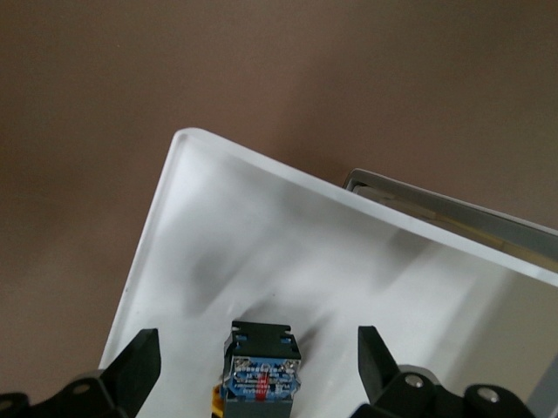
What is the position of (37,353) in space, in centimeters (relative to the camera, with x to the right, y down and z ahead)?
(-27.9, 16.5, 38.2)

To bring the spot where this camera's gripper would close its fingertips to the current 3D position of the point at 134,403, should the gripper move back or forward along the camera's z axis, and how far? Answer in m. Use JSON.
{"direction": "back", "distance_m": 0.041}

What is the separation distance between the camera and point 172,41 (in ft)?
1.06

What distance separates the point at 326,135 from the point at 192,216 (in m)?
0.25

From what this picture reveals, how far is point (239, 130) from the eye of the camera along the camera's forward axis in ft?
1.17

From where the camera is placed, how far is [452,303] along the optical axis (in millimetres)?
192

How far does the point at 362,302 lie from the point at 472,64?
0.34m

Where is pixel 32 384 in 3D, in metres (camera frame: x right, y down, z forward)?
(-0.290, 0.203, 0.390)

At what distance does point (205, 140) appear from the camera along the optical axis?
143 millimetres

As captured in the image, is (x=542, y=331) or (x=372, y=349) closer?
(x=372, y=349)

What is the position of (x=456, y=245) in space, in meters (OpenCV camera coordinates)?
(0.063, 0.012, 0.120)

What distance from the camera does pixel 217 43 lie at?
33.1 centimetres

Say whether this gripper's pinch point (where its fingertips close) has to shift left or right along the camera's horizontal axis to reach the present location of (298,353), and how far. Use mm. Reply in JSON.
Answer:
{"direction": "right", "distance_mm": 19}

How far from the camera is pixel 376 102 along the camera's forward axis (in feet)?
1.22

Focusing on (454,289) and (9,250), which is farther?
(9,250)

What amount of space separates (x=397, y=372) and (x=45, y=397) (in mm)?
456

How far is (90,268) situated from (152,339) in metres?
0.28

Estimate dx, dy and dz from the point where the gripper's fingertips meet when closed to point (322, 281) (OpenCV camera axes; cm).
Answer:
(3.2, -2.3, 1.2)

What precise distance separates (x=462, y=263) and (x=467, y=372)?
2.64 inches

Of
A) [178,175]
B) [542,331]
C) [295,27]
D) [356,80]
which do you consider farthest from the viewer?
[356,80]

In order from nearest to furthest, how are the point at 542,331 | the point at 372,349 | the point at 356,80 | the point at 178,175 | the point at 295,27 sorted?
1. the point at 372,349
2. the point at 178,175
3. the point at 542,331
4. the point at 295,27
5. the point at 356,80

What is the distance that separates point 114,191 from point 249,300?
248mm

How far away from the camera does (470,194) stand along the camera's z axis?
0.42m

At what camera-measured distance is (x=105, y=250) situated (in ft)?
1.20

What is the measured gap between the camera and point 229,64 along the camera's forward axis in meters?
0.34

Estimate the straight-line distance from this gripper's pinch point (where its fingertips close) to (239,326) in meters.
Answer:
0.01

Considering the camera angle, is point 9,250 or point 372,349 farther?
point 9,250
